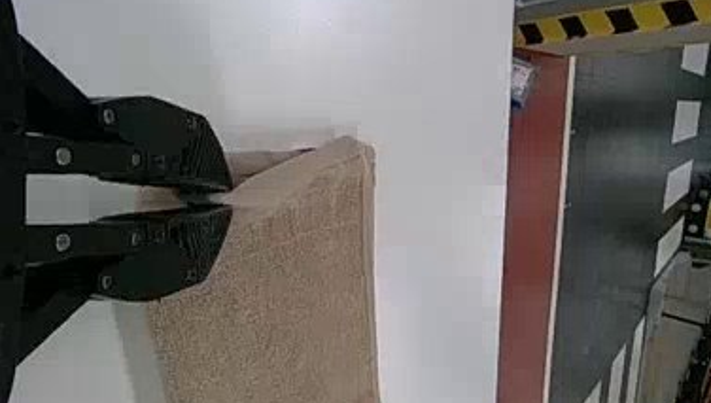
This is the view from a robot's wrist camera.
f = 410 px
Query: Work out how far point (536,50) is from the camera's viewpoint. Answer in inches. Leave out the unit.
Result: 92.2
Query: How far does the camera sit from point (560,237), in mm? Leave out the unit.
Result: 2994
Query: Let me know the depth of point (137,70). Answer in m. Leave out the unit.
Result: 0.205
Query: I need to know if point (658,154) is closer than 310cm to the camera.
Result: no
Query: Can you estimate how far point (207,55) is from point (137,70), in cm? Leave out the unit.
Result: 3.8
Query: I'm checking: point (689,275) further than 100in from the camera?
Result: yes
